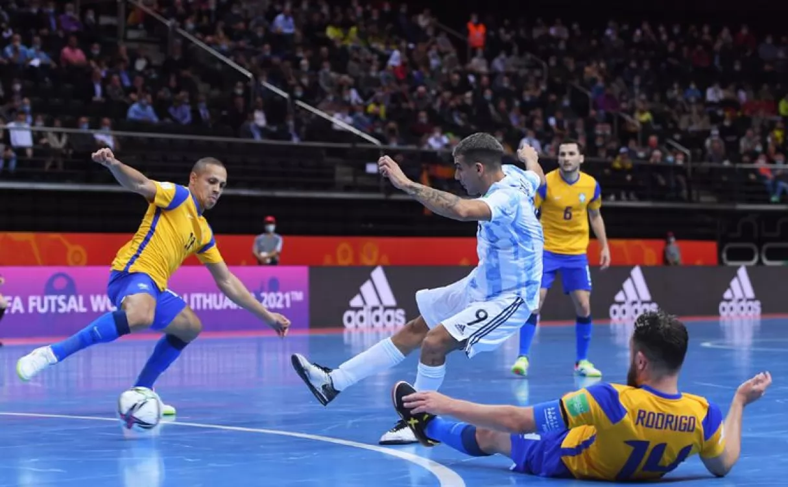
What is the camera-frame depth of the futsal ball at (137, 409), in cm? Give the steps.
Edges: (117, 409), (162, 409)
Real span across the view ≈ 30.2 cm
Span in pixels = 162 − 117 = 45 px
Focal length ≈ 1150 px
Distance from the camera = focal length × real span ÷ span in pixels = 1150 × 30.2 ÷ 45 = 771.8 cm
